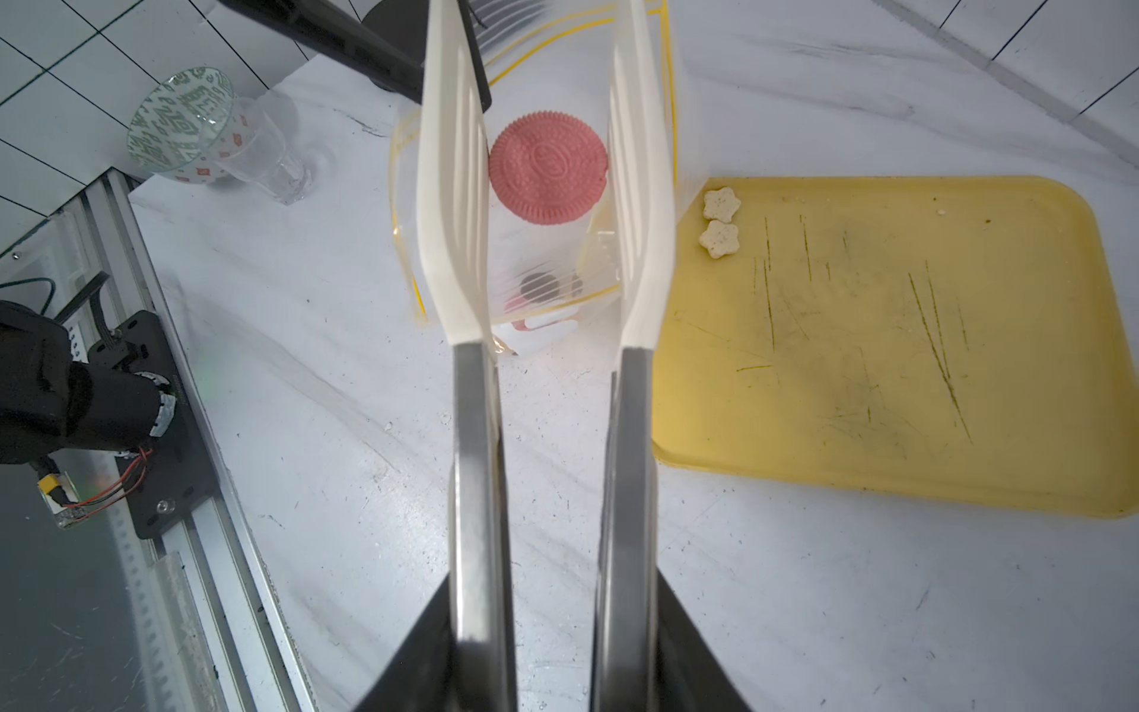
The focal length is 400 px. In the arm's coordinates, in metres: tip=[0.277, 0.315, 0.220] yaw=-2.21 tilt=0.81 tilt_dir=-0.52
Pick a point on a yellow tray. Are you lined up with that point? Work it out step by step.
Yellow tray: at (899, 349)
Spot straight below the gripper: (556, 584)
Gap right in the image ≈ 0.226 m
Gap up in the image ≈ 0.119 m
Image right, in the arm's axes = (cos(yaw), sin(yaw)) = (cos(-2.21), sin(-2.21)) = (-0.597, -0.803)
Image up, in the arm's axes = (-sin(yaw), cos(yaw)) = (0.803, -0.597)
Move = gap right × image right + gap up × image up = 0.226 × (-0.597, -0.803) + 0.119 × (0.803, -0.597) = (-0.039, -0.253) m
Goal = tip + move = (0.277, 0.315) + (-0.039, -0.253) = (0.238, 0.062) m
Distance to move = √((-0.039)² + (-0.253)²) = 0.256 m
Lined up (within 0.02 m)? 0.256 ≥ 0.02, so no
